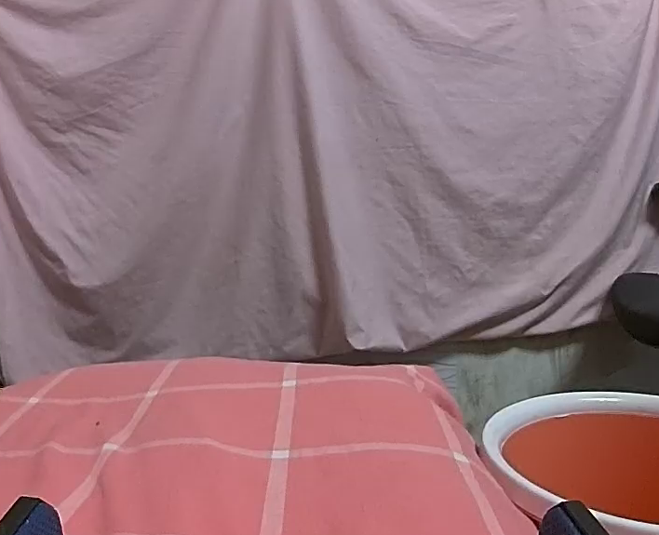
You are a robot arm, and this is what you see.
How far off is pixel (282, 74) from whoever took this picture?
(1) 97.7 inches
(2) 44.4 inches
2
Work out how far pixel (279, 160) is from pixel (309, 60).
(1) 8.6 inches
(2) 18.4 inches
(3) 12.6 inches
1
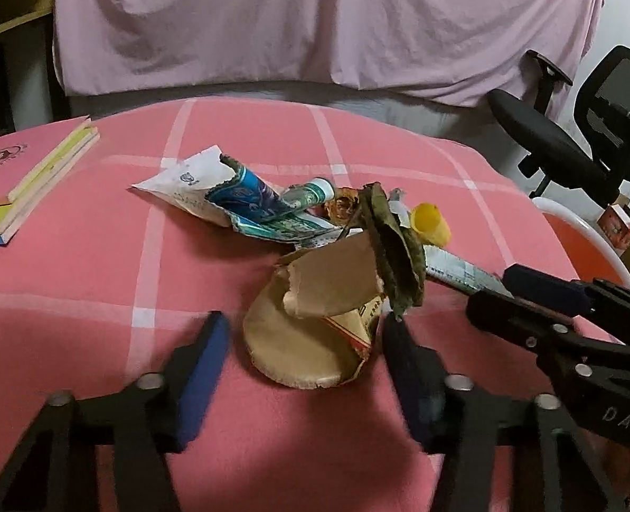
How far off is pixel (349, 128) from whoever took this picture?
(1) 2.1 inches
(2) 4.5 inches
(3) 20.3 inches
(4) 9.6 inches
4
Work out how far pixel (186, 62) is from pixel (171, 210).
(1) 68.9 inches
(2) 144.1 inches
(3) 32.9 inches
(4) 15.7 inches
3
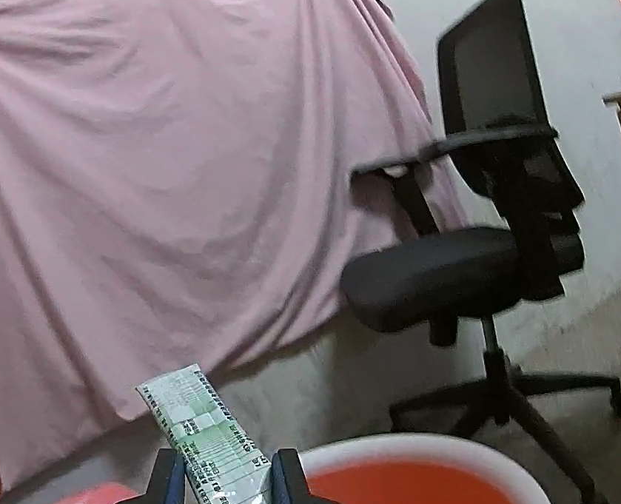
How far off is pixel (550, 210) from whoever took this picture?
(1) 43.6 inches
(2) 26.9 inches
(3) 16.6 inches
2
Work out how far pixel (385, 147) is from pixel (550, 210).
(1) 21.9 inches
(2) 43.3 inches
1
